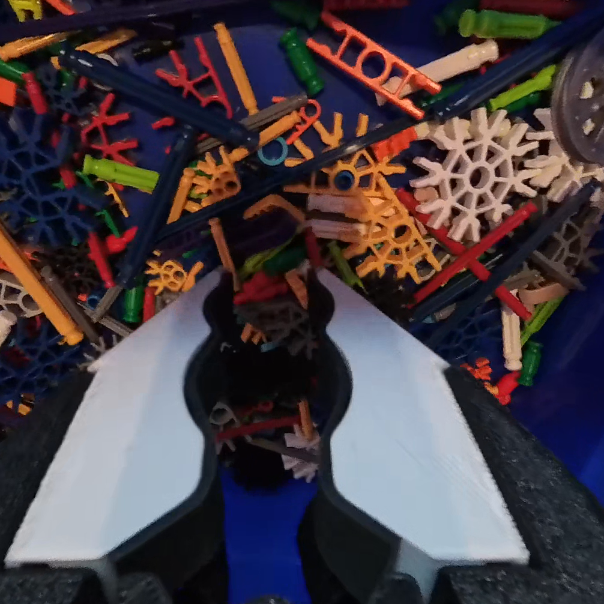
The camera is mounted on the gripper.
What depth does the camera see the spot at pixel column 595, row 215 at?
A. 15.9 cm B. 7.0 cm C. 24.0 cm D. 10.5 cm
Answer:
A
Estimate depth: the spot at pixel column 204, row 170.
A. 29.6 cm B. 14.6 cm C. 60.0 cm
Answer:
B
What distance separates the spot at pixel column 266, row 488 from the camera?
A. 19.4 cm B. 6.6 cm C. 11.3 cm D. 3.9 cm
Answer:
A
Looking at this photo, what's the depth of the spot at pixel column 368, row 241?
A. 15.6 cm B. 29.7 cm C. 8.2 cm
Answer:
A
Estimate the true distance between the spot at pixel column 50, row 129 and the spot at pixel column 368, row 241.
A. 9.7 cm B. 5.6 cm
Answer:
A
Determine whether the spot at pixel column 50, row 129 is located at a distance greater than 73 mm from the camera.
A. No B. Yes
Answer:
B
